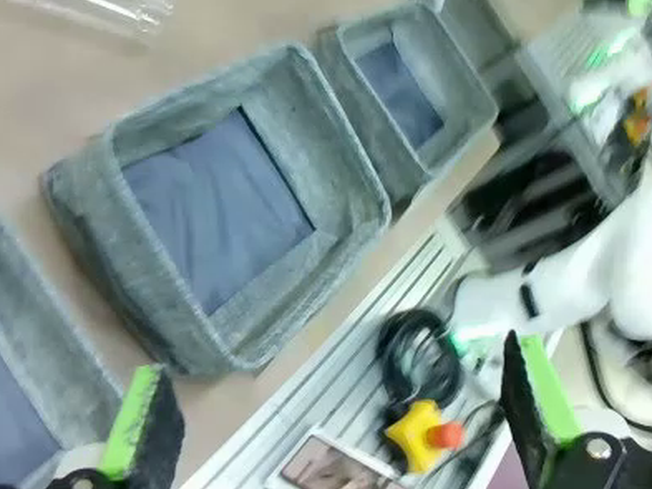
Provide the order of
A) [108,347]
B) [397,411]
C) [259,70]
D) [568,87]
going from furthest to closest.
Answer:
[568,87]
[397,411]
[259,70]
[108,347]

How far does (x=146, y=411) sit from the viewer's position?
0.389ft

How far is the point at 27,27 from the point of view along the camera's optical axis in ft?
1.656

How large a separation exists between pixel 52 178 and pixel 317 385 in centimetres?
45.3

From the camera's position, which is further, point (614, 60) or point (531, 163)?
point (531, 163)

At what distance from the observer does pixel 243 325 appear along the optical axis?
0.546m

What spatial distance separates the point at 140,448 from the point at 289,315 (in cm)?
40.5

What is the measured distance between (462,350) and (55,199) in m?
0.684

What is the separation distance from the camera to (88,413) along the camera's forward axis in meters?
0.428

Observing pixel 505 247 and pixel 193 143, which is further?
pixel 505 247

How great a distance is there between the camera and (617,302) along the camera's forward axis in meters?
0.760

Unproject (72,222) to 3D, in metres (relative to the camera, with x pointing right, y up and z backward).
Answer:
(-0.202, 0.015, -0.450)

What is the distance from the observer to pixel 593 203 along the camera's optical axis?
1.914 meters

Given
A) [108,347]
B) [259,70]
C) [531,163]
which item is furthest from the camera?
[531,163]

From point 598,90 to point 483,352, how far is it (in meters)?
1.249

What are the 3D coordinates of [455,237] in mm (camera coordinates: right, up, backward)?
(237, 11, -1086)

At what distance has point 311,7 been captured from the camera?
79.9 centimetres

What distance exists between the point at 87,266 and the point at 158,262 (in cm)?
9.9

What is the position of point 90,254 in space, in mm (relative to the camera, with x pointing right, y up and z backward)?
(-187, -9, -455)

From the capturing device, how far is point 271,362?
0.573 m

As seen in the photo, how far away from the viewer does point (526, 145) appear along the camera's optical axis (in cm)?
195.2

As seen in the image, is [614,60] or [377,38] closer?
[377,38]

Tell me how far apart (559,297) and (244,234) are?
510 millimetres
